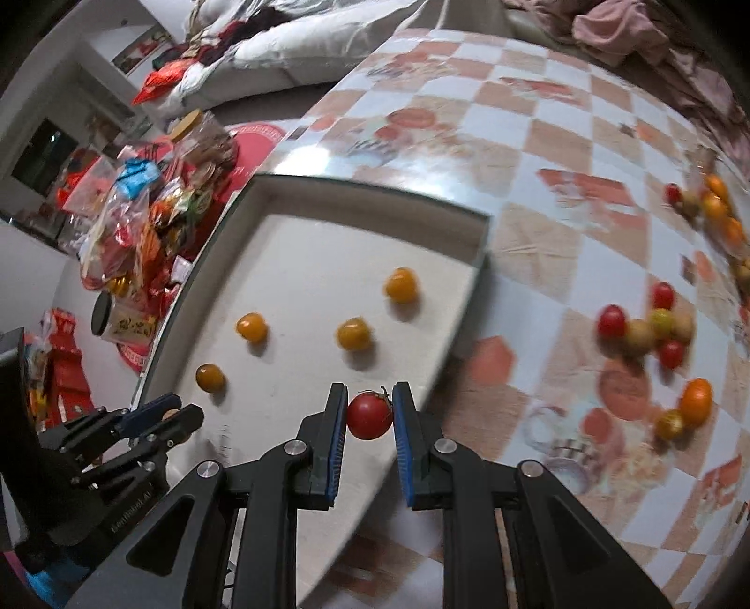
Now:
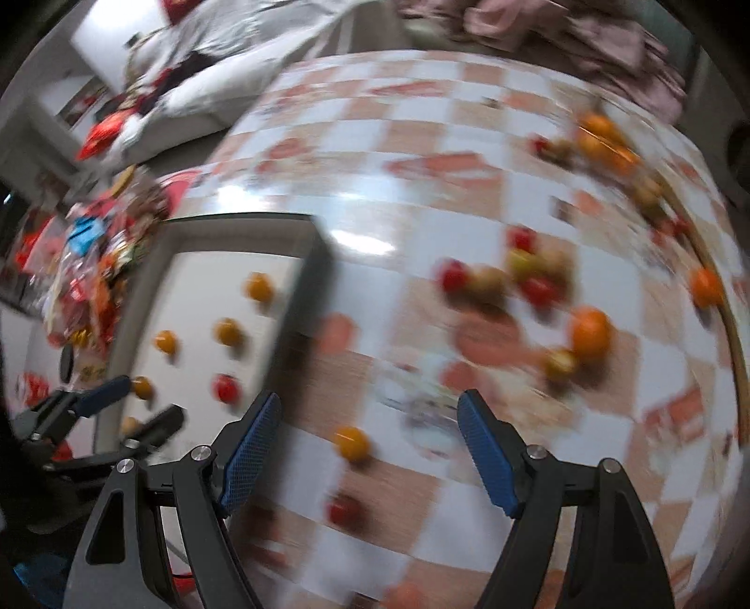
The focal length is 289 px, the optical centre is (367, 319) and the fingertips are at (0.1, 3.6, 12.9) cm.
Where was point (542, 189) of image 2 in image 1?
[673, 241]
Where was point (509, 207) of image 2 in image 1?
[650, 254]
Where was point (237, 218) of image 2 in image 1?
[367, 190]
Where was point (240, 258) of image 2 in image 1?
[360, 238]
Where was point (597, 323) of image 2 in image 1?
[705, 394]
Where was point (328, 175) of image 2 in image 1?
[476, 165]
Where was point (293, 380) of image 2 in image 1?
[436, 407]
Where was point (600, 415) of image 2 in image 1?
[680, 473]
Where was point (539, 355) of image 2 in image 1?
[657, 414]
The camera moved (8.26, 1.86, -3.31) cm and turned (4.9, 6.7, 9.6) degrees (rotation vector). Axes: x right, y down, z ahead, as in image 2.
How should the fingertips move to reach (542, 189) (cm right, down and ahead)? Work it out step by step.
In image 1: (673, 241)
Lens distortion: too large to triangulate
Depth ~ 20.3 cm
Right of the camera ~ 15.5 cm
Down from the camera ~ -11.6 cm
Offset = (right, down, depth) - fingertips = (15.5, -11.6, 20.3) - (0.1, 3.6, 12.9) = (15.4, -15.2, 7.4) cm
Between the fingers? no
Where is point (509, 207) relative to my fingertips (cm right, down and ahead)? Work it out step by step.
In image 1: (650, 254)
Lens distortion: too large to triangulate
Depth ~ 20.5 cm
Right of the camera ~ 11.7 cm
Down from the camera ~ -9.3 cm
Offset = (right, down, depth) - fingertips = (11.7, -9.3, 20.5) - (0.1, 3.6, 12.9) = (11.6, -12.9, 7.6) cm
Between the fingers? no
